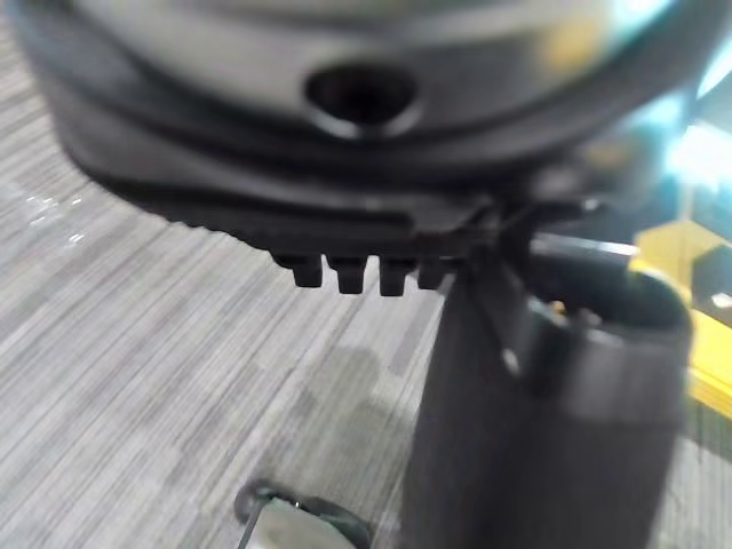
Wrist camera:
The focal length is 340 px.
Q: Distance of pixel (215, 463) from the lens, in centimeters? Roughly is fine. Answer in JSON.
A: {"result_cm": 50}
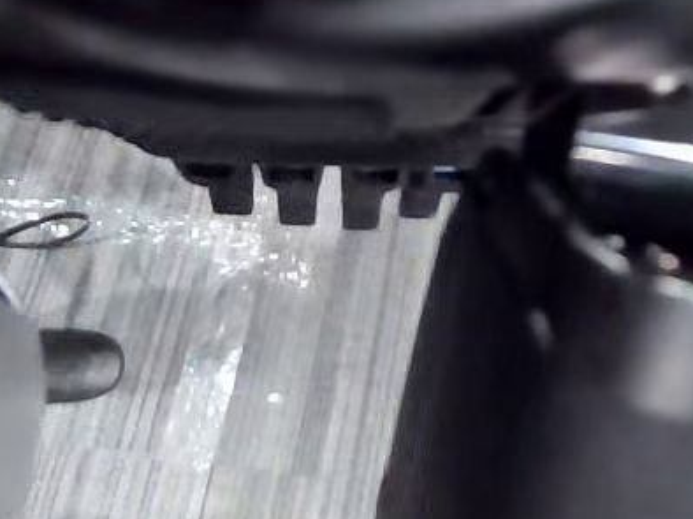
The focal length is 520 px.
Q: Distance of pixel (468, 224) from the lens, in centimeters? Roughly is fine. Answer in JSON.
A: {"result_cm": 6}
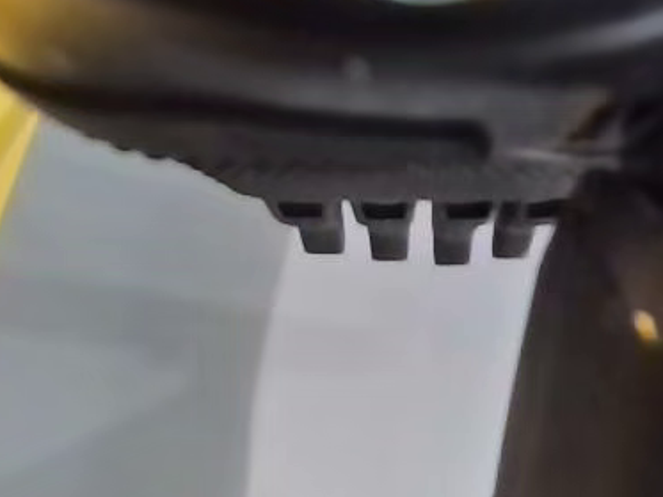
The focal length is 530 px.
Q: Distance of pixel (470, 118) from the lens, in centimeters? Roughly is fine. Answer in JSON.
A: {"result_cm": 5}
